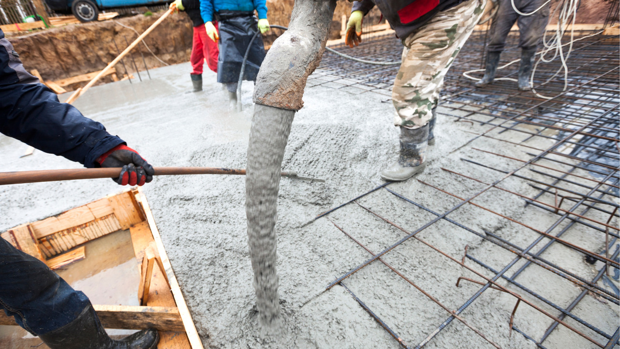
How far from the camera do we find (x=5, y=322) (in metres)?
1.55

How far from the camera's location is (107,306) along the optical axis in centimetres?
154

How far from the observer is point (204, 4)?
12.0 ft

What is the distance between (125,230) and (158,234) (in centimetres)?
76

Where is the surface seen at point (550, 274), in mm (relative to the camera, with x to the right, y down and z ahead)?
(1337, 557, 1634)

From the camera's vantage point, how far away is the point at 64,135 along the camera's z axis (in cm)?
134

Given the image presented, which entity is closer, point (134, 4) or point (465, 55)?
point (465, 55)

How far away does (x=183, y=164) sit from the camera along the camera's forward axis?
276cm

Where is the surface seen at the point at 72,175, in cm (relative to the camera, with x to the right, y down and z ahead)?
(-95, 0, 118)

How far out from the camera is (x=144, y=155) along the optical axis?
302 centimetres

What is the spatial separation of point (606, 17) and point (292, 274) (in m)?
8.88

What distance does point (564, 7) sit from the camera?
303cm

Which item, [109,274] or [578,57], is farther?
[578,57]

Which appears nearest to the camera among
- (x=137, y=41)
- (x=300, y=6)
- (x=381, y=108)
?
(x=300, y=6)

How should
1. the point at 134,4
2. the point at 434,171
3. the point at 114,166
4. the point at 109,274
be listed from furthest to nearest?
the point at 134,4 > the point at 434,171 > the point at 109,274 > the point at 114,166

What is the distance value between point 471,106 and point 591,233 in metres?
2.24

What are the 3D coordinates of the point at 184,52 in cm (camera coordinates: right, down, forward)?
(-405, -395, 946)

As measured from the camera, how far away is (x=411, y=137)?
2.33 meters

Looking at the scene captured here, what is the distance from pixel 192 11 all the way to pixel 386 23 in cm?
881

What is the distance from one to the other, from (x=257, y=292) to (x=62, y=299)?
90 centimetres

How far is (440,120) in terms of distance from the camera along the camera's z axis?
11.0 ft

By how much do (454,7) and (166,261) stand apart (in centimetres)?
234
